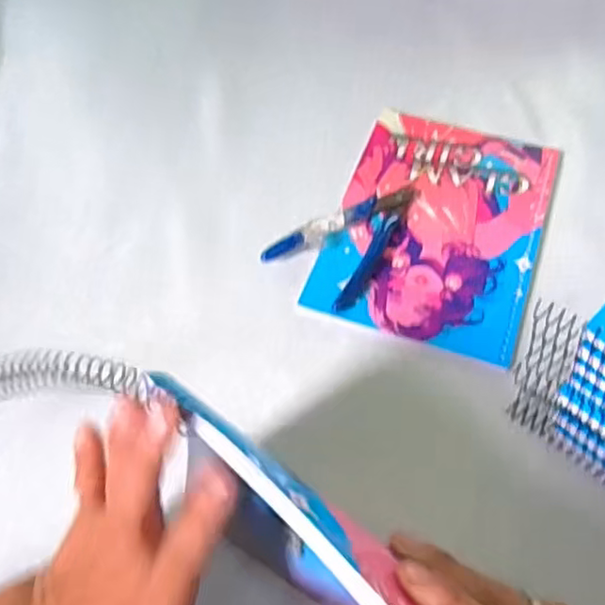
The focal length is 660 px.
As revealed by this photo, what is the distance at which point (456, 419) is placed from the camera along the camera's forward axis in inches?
15.67

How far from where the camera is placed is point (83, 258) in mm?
478

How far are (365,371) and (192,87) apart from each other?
29.1cm

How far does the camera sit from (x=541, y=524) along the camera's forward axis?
37.9 cm

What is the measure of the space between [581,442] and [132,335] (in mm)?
290

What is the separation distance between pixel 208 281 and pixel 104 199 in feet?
0.360

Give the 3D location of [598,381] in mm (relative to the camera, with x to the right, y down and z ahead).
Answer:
(152, 41, 330)

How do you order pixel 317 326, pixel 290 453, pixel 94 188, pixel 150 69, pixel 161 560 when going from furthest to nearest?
1. pixel 150 69
2. pixel 94 188
3. pixel 317 326
4. pixel 290 453
5. pixel 161 560

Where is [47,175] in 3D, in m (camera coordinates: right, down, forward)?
(-0.193, -0.097, 0.511)

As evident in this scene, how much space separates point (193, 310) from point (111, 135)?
0.174 metres

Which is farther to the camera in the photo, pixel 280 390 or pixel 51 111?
pixel 51 111

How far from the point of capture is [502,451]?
0.392 metres

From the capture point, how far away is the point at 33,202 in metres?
0.499

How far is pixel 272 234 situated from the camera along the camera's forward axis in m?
0.487

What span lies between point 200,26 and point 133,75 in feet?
0.278

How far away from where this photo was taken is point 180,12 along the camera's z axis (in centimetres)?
61.3

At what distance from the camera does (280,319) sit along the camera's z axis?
1.477 ft

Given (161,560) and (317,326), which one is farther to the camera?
(317,326)

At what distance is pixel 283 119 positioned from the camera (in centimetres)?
54.0

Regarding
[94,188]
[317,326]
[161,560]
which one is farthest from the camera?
[94,188]

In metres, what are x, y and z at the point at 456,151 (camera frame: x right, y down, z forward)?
(0.122, -0.120, 0.511)

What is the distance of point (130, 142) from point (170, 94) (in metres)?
0.058

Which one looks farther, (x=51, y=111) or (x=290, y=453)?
(x=51, y=111)
